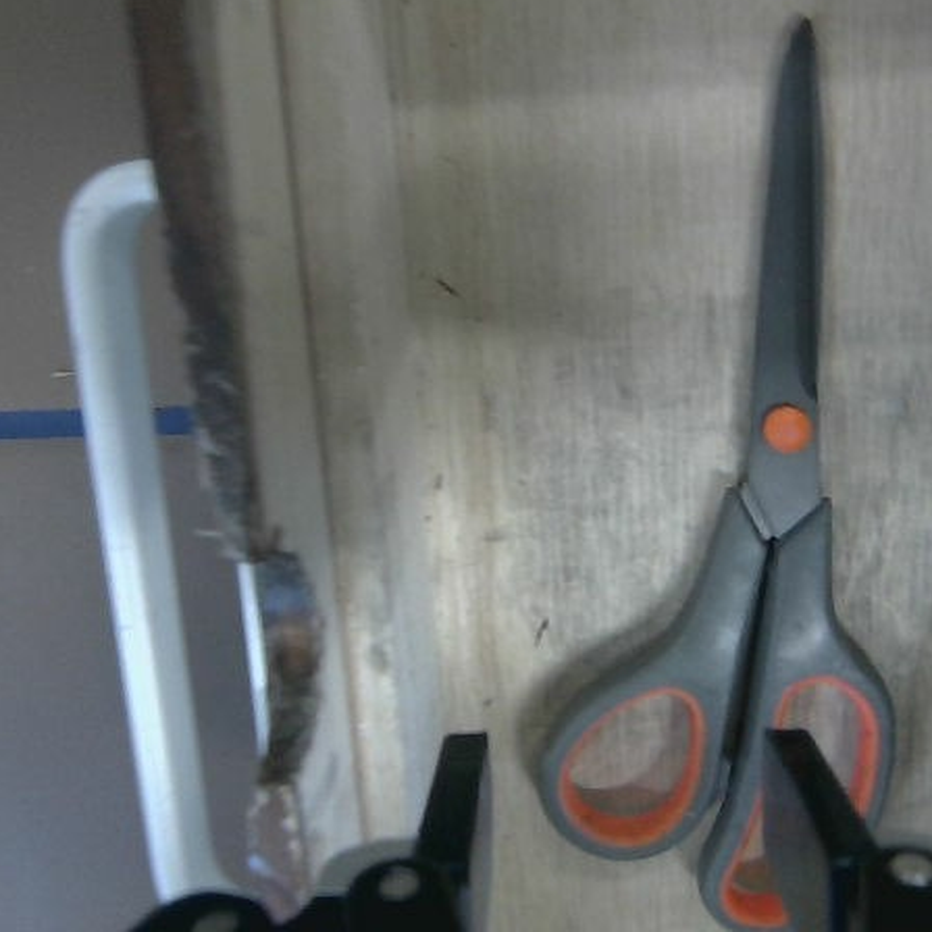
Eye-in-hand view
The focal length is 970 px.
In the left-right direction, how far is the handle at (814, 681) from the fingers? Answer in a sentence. In the left-right direction, the handle at (814, 681) is displaced from the claw by 46 millimeters right.
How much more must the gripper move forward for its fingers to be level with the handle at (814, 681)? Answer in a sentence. The along-axis distance from the fingertips to the handle at (814, 681) works out to 58 millimeters.
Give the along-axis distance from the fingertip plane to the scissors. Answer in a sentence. The forward offset of the scissors from the gripper's fingertips along the tool axis is 66 millimeters.
